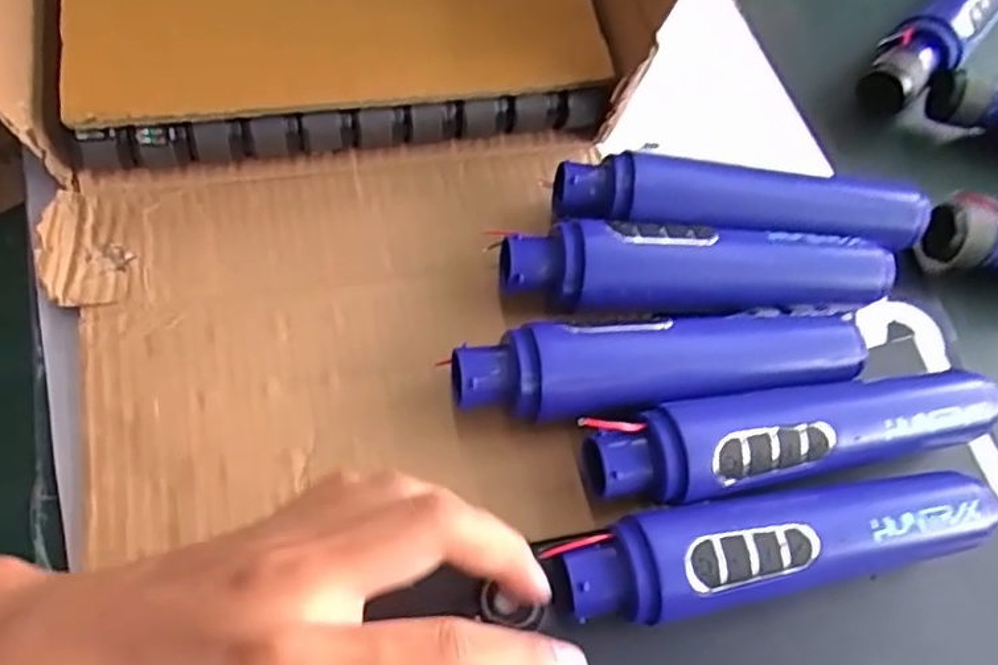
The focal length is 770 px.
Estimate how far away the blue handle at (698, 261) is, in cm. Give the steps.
Opposite edges: (500, 266), (897, 266)
Physical size ≈ 17.3 cm
Apparent size = 897 - 500 = 397 px
Depth = focal length × physical size / apparent size = 770 × 17.3 / 397 = 33.6 cm
